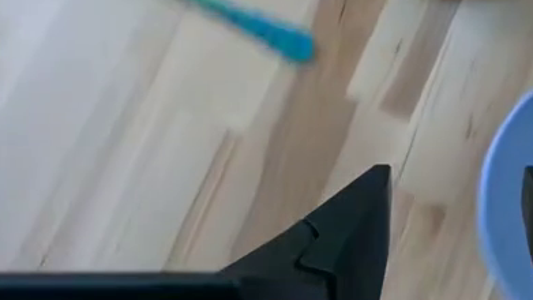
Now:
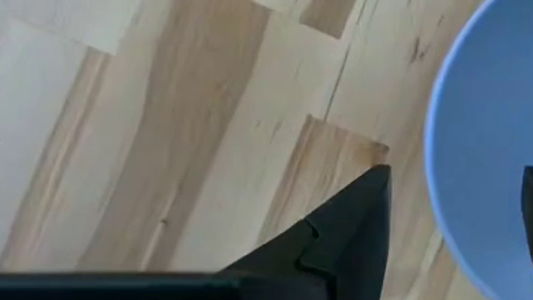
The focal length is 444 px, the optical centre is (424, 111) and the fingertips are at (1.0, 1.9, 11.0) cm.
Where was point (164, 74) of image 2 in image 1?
[278, 150]
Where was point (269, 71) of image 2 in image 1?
[354, 148]
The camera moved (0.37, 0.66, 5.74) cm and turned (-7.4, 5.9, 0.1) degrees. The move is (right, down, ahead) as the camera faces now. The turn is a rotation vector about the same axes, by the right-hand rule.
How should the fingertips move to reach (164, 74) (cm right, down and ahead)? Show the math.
In image 1: (278, 150)
Lens distortion: small
With the camera's turn undone = (278, 150) rotated by (7.4, -5.9, -0.1) degrees = (226, 93)
Disparity in x = 226 - 164 = 62 px
Pixels from centre = 226 - 424 = -198 px
Depth = (focal length * move right - pixels from centre * move ahead) / disparity = (444 * 0.37 - (-198) * 5.74) / 62 = (164.28 - (-1136.52)) / 62 = 1300.8 / 62 = 21.0 cm
Right of the camera = (x - centre x) * depth / focal length = (164 - 424) * 21.0 / 444 = -12.3 cm
Down from the camera = (y - centre y) * depth / focal length = (74 - 111) * 21.0 / 444 = -1.8 cm
From the fingertips = (right, down, depth) - fingertips = (-12.3, -1.8, 21.0) - (1.0, 1.9, 11.0) = (-13.3, -3.7, 10.0) cm
Would the fingertips close on that exact spot? no
